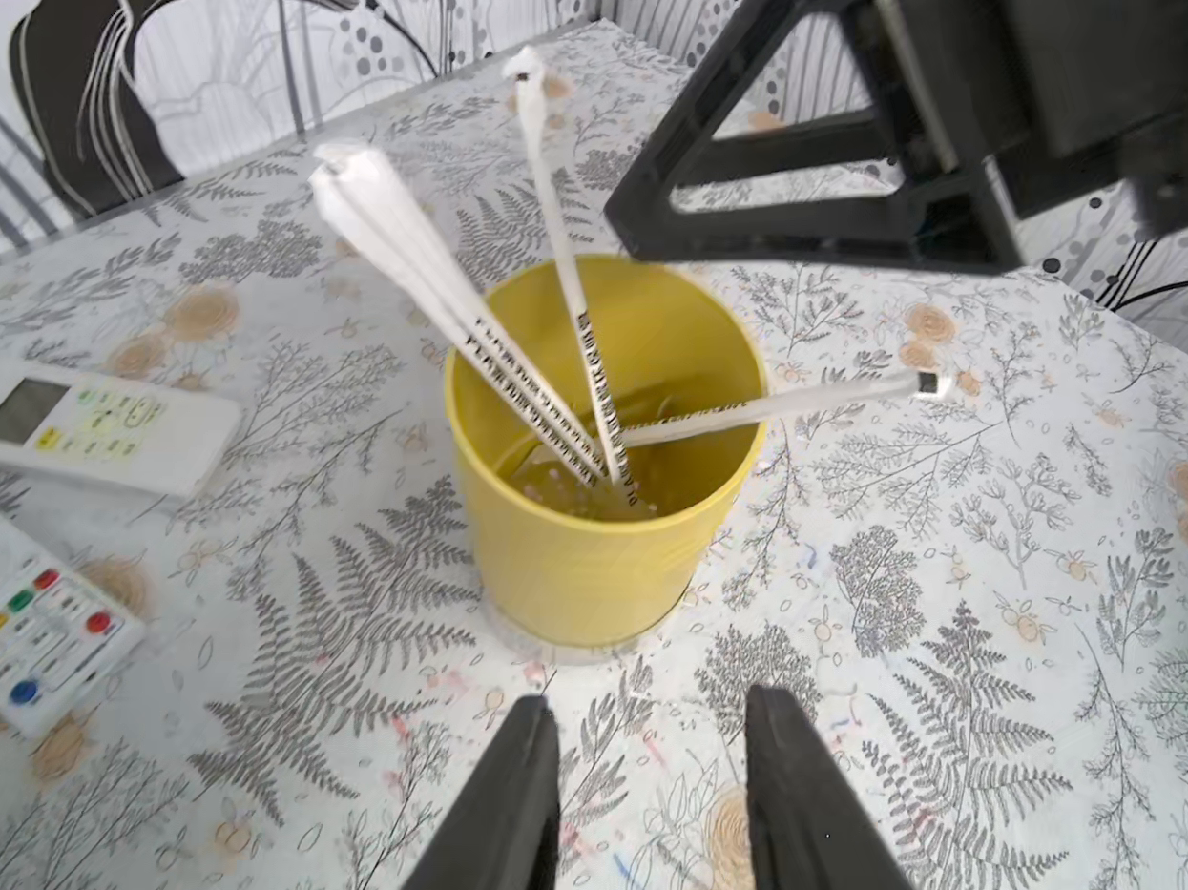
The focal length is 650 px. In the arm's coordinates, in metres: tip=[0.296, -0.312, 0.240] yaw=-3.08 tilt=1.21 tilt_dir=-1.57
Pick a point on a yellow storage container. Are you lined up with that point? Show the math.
Yellow storage container: pixel (591, 559)
Spot straight below the gripper: (556, 880)
Offset right in the picture ≈ -0.003 m
Offset up in the picture ≈ 0.067 m
Picture right, in the arm's axes = (cos(yaw), sin(yaw)) = (cos(-3.08), sin(-3.08)) = (-0.998, -0.062)
Picture up, in the arm's axes = (-sin(yaw), cos(yaw)) = (0.062, -0.998)
Move = offset right · picture right + offset up · picture up = -0.003 · (-0.998, -0.062) + 0.067 · (0.062, -0.998) = (0.007, -0.067) m
Target = tip + move = (0.296, -0.312) + (0.007, -0.067) = (0.303, -0.379) m
Distance to move = √(0.007² + (-0.067)²) = 0.067 m
Lined up (within 0.02 m)? 0.067 ≥ 0.02, so no
